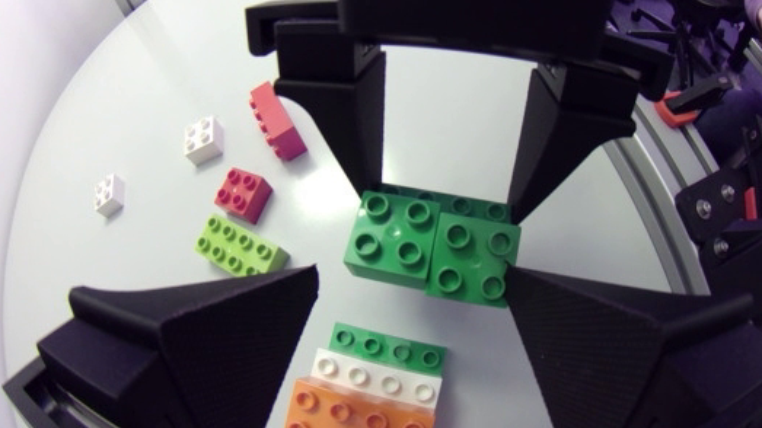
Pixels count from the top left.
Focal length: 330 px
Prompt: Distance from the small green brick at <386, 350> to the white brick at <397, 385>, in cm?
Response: ~2.8 cm

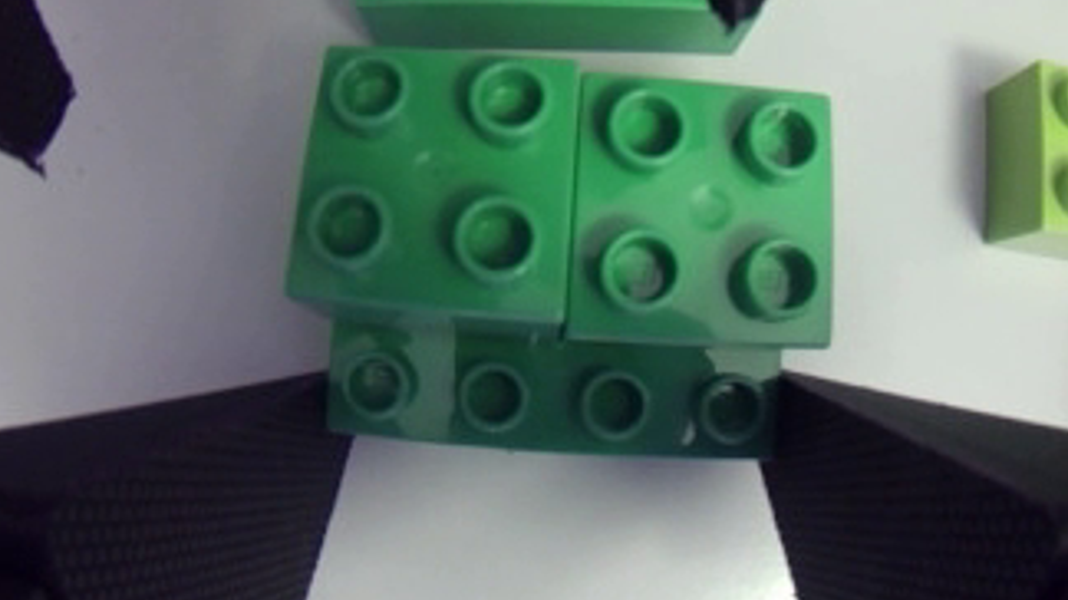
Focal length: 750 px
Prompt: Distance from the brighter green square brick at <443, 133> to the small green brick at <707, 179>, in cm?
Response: ~3.4 cm

